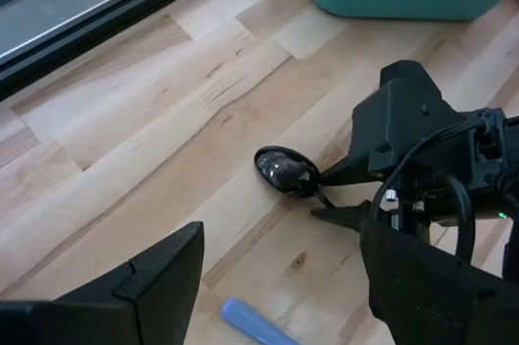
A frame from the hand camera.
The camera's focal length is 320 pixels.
Measured against the claw, the blue handle @ (239,315) lies left.
In the wrist camera image, pointing straight at the blue handle @ (239,315) requires the gripper to move down.
